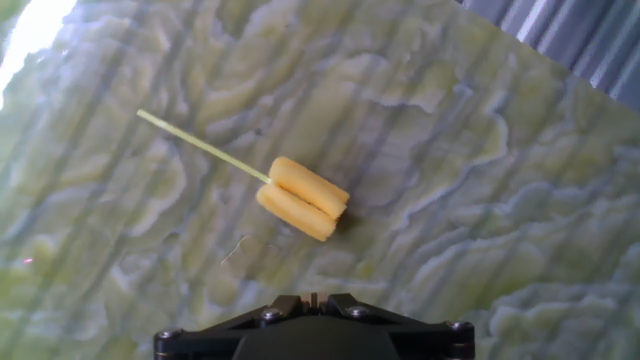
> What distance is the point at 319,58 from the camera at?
401 millimeters.
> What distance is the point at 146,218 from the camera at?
415 millimeters.
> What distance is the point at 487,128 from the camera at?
410 millimeters.
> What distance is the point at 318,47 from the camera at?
400 millimeters.
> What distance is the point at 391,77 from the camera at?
404 millimeters.
